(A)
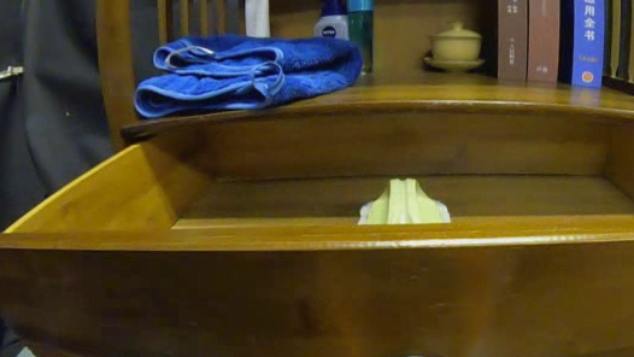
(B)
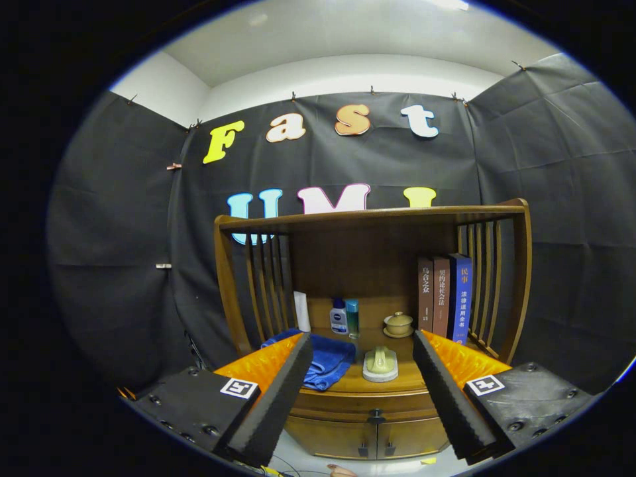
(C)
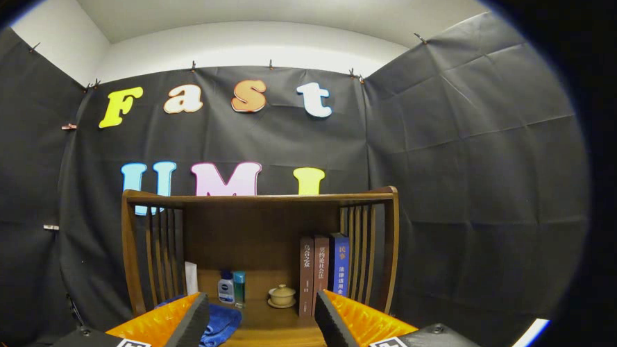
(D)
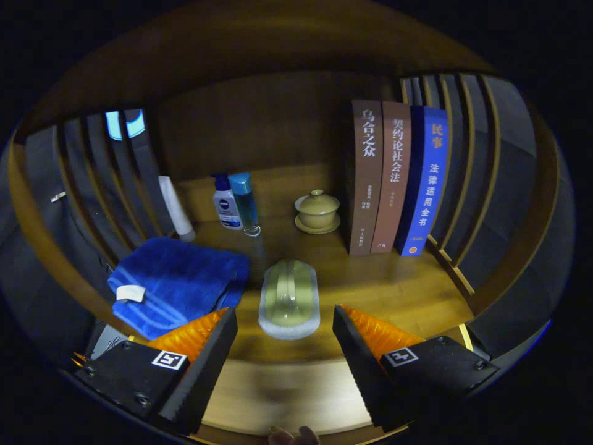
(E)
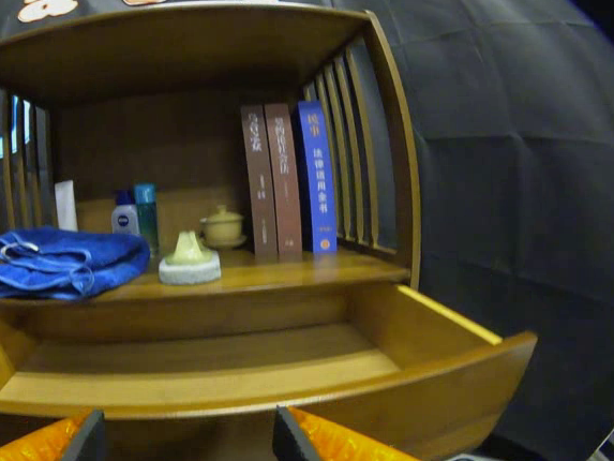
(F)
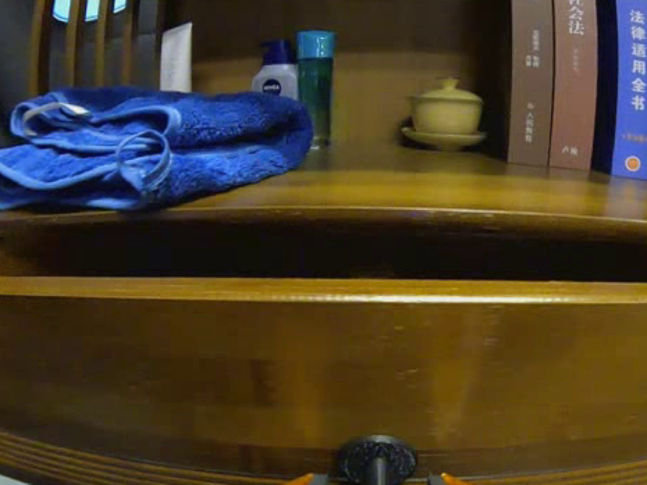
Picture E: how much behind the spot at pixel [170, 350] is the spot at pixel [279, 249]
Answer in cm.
13.6 cm
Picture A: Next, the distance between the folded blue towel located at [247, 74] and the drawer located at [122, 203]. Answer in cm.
16.3 cm
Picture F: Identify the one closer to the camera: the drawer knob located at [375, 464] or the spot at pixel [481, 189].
the drawer knob located at [375, 464]
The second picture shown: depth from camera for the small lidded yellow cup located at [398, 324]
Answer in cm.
51.6 cm
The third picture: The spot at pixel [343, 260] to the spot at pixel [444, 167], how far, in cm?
67.4 cm
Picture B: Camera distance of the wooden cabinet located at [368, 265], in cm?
64.5 cm
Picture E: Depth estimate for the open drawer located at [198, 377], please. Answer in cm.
35.2 cm
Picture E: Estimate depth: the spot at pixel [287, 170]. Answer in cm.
54.2 cm
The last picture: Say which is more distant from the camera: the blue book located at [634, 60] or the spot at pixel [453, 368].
the blue book located at [634, 60]
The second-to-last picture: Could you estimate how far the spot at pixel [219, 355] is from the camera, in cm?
40.9 cm
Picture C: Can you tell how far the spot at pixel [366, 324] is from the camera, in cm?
8.8 cm
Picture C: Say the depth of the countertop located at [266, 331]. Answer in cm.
41.6 cm
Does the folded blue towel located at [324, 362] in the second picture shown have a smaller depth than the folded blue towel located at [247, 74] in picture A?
no
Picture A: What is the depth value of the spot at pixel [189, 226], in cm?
39.3 cm
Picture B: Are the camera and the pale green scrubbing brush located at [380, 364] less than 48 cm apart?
yes
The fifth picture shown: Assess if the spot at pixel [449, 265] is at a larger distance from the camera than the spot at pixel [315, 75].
yes
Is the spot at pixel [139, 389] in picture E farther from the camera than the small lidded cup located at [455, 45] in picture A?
no
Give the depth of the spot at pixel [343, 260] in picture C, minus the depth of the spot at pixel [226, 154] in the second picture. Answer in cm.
-62.9 cm
